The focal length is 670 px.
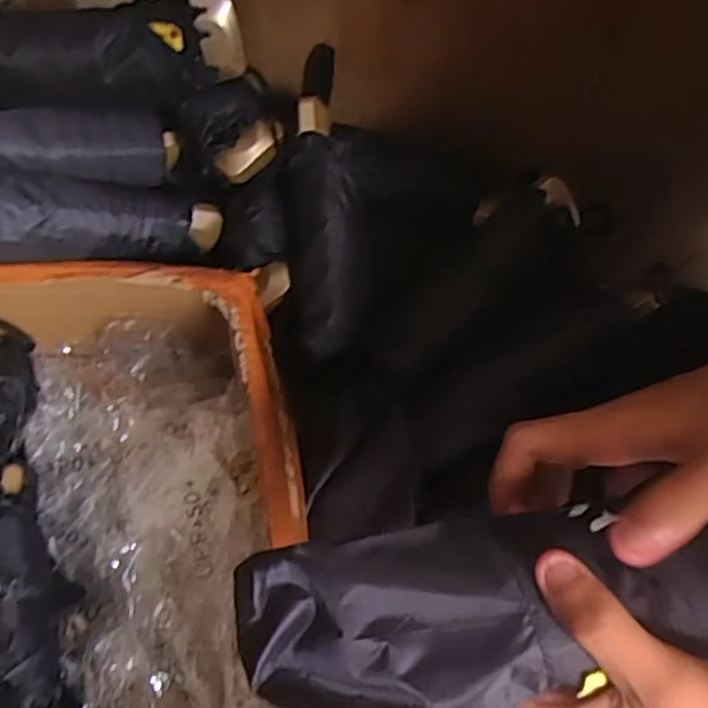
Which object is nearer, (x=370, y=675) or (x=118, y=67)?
(x=370, y=675)

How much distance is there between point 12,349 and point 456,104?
0.364 meters

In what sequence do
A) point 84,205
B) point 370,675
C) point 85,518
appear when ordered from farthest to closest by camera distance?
point 85,518
point 84,205
point 370,675

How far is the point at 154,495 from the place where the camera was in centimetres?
51.8

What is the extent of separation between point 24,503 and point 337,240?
0.291m

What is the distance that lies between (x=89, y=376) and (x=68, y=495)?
0.099 meters

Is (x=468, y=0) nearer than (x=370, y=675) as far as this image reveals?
No

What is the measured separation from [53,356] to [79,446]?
7.9 cm

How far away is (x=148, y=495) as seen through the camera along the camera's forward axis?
0.518 metres

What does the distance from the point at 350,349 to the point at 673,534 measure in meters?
0.244

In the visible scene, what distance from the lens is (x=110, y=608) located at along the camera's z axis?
0.500 meters

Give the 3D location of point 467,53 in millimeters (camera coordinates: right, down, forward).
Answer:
(69, -183, 422)

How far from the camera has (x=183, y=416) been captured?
55.3 centimetres

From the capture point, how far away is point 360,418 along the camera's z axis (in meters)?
0.446

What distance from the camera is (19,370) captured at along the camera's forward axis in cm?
49.0

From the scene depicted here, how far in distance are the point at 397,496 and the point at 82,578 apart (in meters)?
0.266

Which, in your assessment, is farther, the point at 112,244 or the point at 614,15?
the point at 112,244

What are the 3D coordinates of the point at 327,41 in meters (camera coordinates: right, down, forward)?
(-0.018, -0.206, 0.454)

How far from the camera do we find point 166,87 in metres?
0.421

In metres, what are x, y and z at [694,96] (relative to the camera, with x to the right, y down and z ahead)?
(0.199, -0.150, 0.409)

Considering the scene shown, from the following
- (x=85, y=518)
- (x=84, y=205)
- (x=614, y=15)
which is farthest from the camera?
(x=85, y=518)

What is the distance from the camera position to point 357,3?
42.6cm

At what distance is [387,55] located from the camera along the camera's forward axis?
0.449 m
